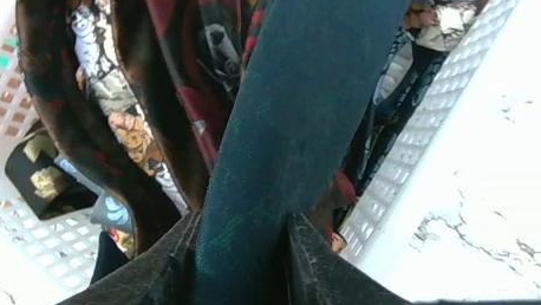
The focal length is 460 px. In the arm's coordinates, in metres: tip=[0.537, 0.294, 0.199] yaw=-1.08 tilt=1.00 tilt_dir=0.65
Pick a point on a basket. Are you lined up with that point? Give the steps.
Basket: at (462, 53)
Spot straight below the gripper: (246, 222)
Error right in the picture ≈ 0.086 m
Error up in the picture ≈ 0.084 m
Picture right, in the arm's axes = (cos(yaw), sin(yaw)) = (cos(-1.08), sin(-1.08)) = (0.471, -0.882)
Picture up, in the arm's axes = (-sin(yaw), cos(yaw)) = (0.882, 0.471)
Move = error right · picture right + error up · picture up = 0.086 · (0.471, -0.882) + 0.084 · (0.882, 0.471) = (0.115, -0.036) m
Goal = tip + move = (0.537, 0.294) + (0.115, -0.036) = (0.652, 0.258) m
Length of the move = √(0.115² + (-0.036)²) = 0.121 m
Lined up (within 0.02 m)? 0.121 ≥ 0.02, so no
